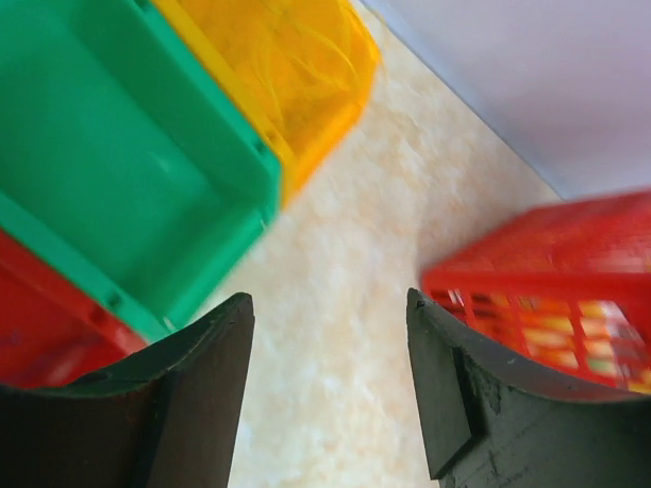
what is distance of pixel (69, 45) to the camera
approximately 24.1 cm
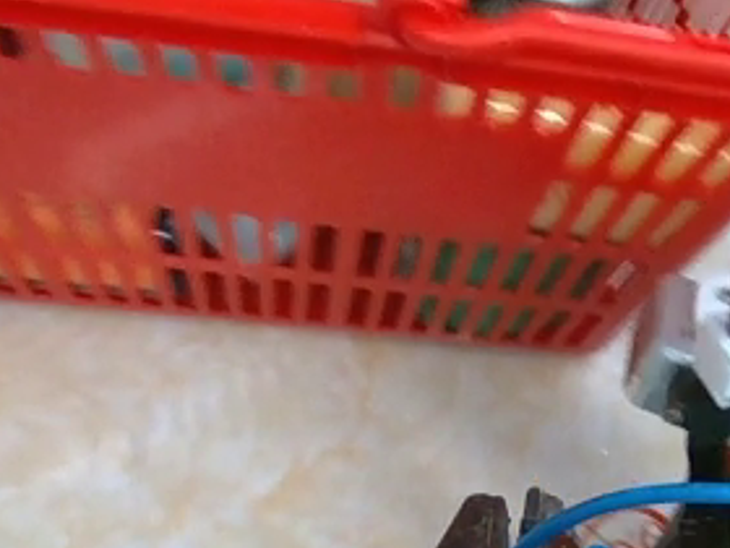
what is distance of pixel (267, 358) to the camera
approximately 48.3 cm
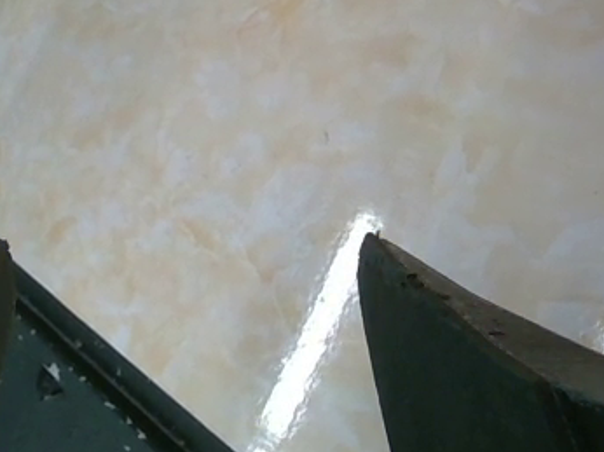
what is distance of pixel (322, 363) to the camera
approximately 25.8 cm
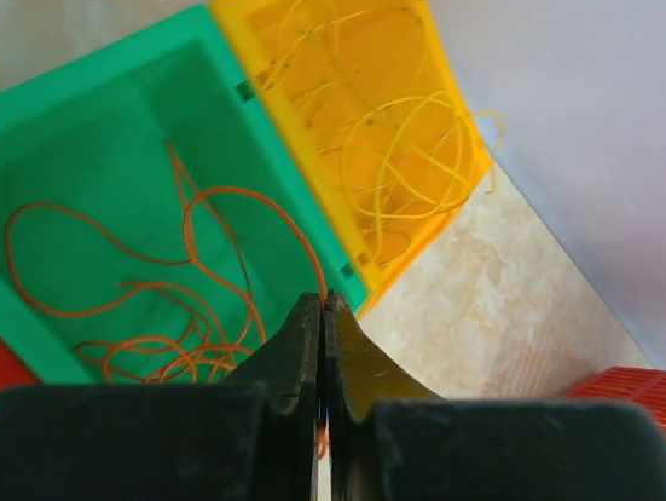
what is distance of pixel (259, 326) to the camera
approximately 27.1 cm
